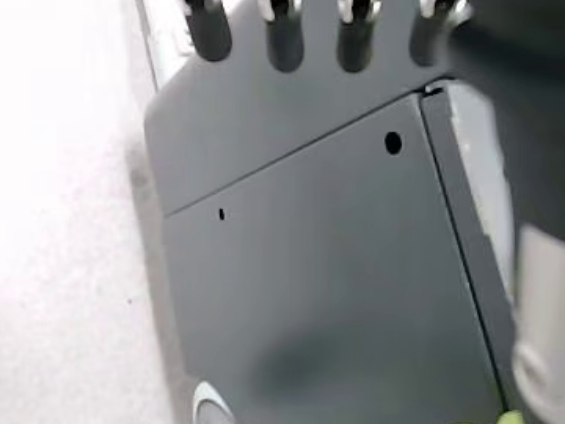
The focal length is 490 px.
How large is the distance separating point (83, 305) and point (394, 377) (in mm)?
388

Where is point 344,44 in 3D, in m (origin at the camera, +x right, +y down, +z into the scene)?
(0.021, -0.056, 0.165)

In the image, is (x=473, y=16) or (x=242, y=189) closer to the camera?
(x=473, y=16)

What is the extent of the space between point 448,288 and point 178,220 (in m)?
0.314

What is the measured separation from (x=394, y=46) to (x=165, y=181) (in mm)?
313

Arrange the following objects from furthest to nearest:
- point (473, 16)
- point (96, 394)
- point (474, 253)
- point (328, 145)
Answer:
point (96, 394)
point (328, 145)
point (474, 253)
point (473, 16)

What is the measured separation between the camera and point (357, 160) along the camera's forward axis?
0.258m

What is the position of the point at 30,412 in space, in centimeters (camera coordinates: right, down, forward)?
(-23.3, 18.8, 49.1)

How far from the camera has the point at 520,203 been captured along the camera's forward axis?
6.4cm

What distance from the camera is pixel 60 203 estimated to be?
552 millimetres

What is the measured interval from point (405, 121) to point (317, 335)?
147mm

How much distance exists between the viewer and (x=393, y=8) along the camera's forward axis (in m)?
0.232

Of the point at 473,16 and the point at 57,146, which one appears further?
the point at 57,146

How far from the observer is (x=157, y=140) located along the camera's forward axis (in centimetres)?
50.1

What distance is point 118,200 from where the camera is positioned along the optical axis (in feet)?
1.903

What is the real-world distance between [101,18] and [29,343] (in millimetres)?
379

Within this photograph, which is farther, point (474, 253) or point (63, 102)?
point (63, 102)

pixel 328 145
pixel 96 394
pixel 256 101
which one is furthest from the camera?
pixel 96 394

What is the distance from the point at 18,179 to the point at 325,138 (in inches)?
15.38

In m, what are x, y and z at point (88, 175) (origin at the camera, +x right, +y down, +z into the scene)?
(-0.210, -0.040, 0.572)

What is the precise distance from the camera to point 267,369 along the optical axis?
36.2 cm

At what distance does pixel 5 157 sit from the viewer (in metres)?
0.541

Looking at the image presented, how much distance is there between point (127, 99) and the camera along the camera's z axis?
0.616 m
